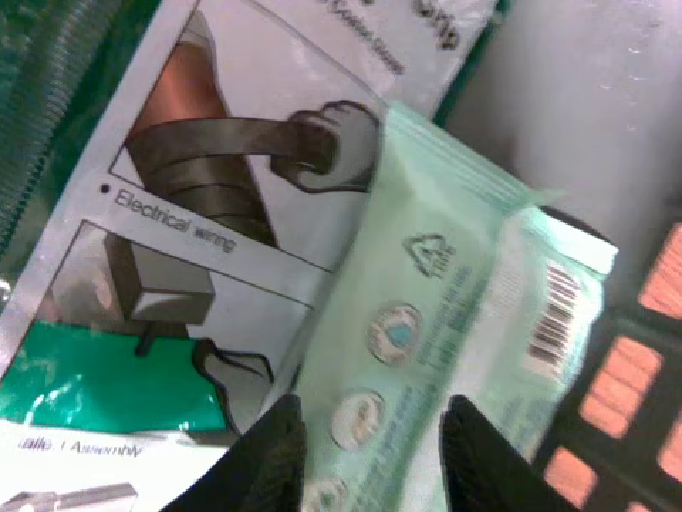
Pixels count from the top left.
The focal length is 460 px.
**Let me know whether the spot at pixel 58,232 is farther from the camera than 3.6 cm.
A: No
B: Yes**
B

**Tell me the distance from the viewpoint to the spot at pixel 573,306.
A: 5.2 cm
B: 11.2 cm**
B

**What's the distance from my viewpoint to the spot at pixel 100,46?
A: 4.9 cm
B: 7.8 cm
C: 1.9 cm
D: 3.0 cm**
B

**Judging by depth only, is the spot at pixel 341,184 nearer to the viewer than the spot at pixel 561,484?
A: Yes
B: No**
A

